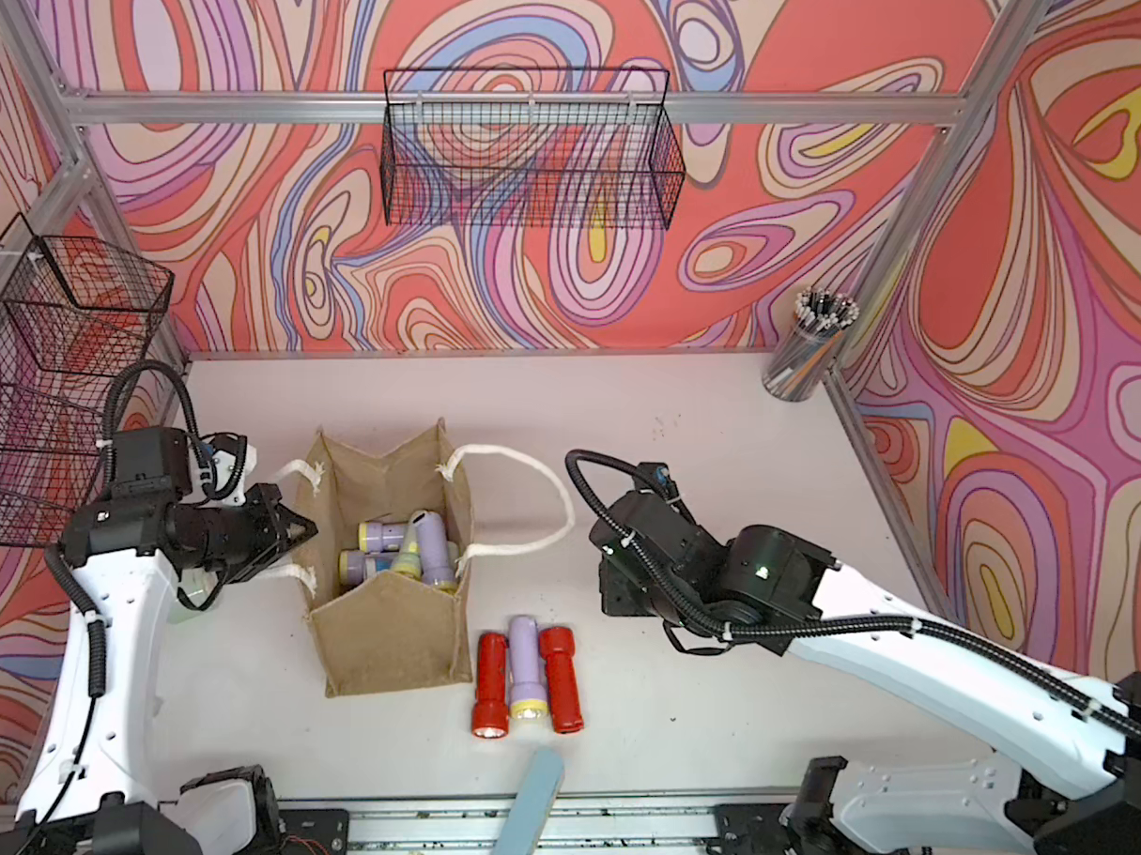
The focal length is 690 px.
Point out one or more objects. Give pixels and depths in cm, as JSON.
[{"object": "silver metal pen cup", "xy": [794, 371], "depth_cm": 111.5}]
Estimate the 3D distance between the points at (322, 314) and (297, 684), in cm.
61.7
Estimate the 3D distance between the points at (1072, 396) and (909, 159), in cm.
41.0
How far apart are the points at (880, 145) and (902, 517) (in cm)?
55.7
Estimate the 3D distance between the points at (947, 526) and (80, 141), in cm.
130.8
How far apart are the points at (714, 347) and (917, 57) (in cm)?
51.9
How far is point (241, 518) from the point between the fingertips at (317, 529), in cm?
11.4
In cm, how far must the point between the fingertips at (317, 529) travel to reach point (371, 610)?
11.6
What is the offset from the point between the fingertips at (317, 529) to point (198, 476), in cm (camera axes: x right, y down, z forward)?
-10.4, -6.5, -7.1
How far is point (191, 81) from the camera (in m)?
0.896
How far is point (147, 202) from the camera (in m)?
1.017
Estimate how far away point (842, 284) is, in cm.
116.2
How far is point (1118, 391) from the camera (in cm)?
70.9
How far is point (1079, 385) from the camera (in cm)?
75.5
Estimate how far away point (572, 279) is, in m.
1.158
